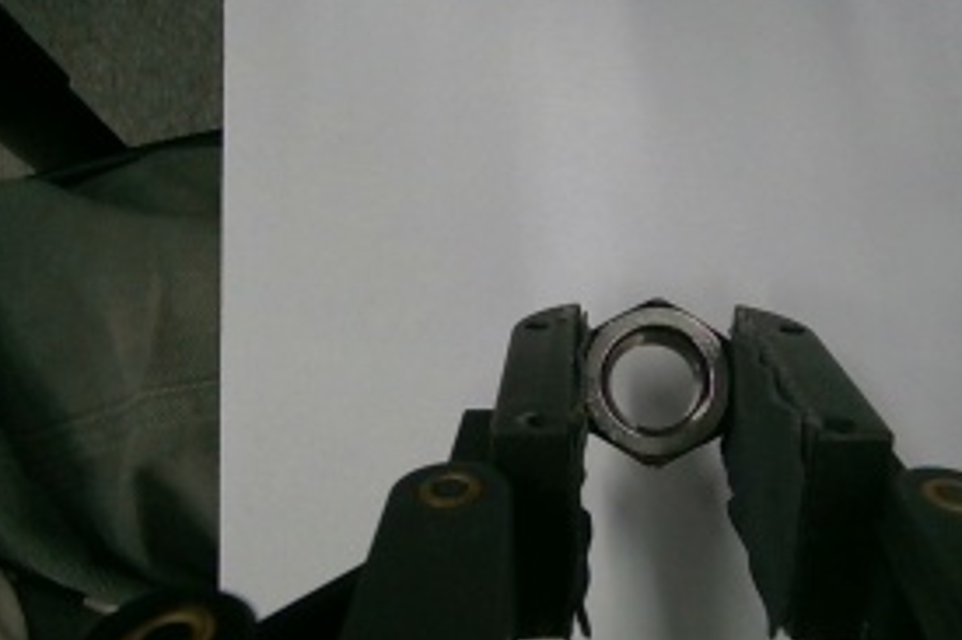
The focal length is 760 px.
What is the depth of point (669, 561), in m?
0.122
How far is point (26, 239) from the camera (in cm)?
24.4
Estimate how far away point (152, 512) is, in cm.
23.2
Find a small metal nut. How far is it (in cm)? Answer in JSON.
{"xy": [655, 323], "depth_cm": 9.5}
